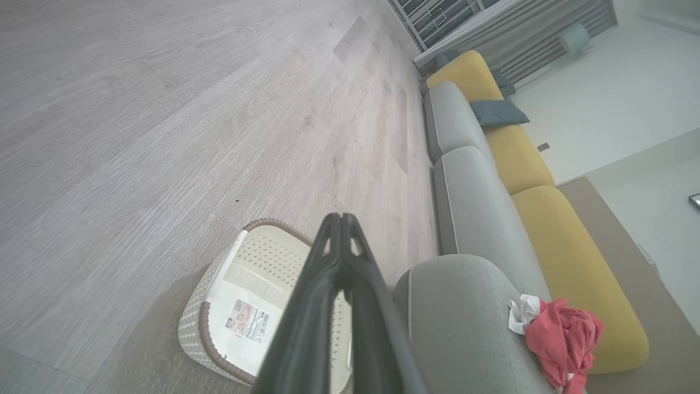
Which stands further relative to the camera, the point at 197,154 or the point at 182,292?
the point at 197,154

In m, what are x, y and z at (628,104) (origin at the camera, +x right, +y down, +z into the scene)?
(2.650, -0.784, 2.340)

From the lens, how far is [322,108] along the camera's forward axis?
3.679 feet

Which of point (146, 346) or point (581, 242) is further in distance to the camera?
point (581, 242)

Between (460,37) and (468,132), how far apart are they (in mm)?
2398

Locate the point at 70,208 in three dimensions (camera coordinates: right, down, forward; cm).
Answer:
(-41.8, 3.2, 38.5)

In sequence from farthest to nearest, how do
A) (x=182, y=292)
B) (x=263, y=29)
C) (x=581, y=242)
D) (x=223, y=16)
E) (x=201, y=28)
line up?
1. (x=581, y=242)
2. (x=263, y=29)
3. (x=223, y=16)
4. (x=201, y=28)
5. (x=182, y=292)

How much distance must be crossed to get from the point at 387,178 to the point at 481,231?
530mm

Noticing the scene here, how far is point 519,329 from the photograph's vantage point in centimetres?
58.7

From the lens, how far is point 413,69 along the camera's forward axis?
3.452 meters

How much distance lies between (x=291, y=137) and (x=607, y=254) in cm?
188.5

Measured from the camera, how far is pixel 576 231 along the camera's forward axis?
1.575 m

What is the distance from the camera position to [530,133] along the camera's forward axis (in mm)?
2916

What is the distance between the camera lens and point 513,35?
346.5 centimetres

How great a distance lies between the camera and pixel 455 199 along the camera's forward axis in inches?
61.17

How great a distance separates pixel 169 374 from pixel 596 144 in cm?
323.3

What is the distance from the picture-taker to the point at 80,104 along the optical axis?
17.80 inches

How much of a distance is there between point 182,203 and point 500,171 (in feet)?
8.049

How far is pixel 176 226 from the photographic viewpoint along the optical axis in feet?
1.616

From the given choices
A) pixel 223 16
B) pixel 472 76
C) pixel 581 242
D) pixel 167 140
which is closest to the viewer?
pixel 167 140

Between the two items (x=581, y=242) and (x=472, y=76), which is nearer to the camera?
(x=581, y=242)

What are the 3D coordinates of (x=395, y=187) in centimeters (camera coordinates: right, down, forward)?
(24.4, 0.1, 133.9)

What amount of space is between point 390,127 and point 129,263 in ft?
5.015
